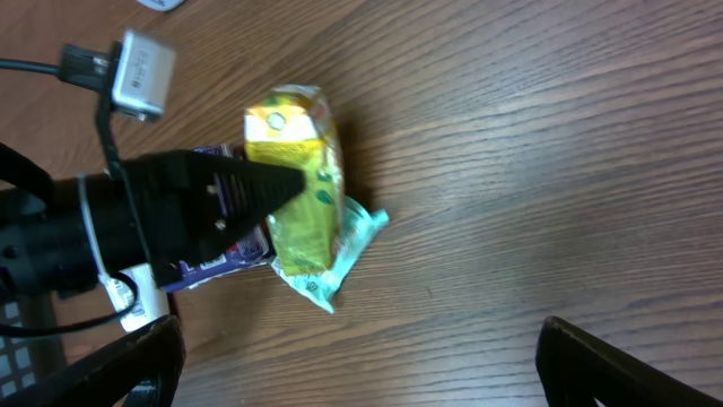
Is the teal packet found on the right side of the jaws from the camera's view?
A: No
B: Yes
A
Advance the TCP 46 centimeters along its approach direction: would it remain short of the teal packet?
A: No
B: Yes
A
